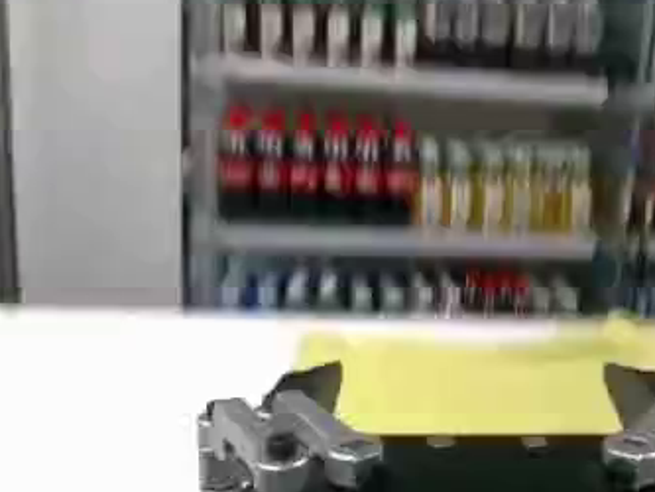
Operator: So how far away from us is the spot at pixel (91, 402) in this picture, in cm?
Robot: 57.5 cm.
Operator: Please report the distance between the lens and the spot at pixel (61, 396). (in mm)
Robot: 587 mm.
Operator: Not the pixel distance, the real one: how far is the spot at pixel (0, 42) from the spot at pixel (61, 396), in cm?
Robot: 167.4 cm.
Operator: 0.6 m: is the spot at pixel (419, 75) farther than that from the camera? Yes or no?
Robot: Yes.
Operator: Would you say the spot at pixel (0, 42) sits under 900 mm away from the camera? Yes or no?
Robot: No.
